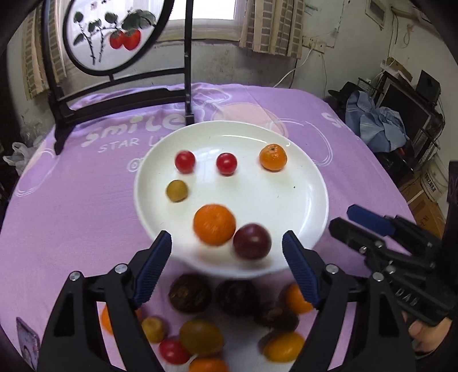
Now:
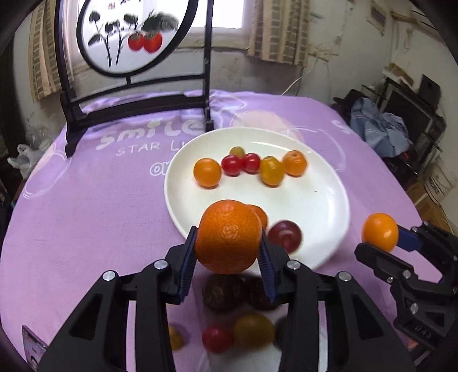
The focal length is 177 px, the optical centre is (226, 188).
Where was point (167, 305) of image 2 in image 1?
hidden
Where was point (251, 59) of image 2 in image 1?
[243, 51]
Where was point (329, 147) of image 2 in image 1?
[315, 141]
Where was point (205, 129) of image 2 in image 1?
[185, 123]
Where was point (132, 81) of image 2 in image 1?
[115, 78]
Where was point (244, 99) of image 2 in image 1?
[229, 91]
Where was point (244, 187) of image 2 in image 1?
[218, 183]
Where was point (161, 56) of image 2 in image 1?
[140, 52]
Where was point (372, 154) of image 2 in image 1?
[363, 148]
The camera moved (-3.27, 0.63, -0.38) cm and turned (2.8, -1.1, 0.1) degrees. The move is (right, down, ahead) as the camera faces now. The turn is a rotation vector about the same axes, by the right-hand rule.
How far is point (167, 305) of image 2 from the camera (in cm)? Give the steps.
Match in image 1: hidden, so can't triangulate
Depth by eye ≈ 14.2 cm
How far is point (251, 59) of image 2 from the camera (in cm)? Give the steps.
Match in image 1: (243, 51)
Lens distortion: too large to triangulate
Depth by eye ≈ 80.1 cm
